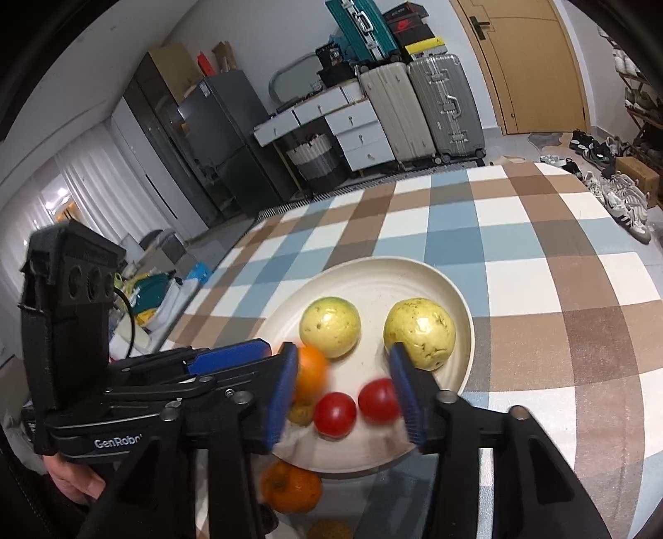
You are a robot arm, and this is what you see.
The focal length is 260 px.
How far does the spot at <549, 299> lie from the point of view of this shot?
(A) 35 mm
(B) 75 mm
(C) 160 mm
(C)
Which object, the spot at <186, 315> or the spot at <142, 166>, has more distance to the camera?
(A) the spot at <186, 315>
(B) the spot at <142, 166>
(B)
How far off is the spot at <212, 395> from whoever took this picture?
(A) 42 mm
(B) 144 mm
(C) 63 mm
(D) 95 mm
(D)
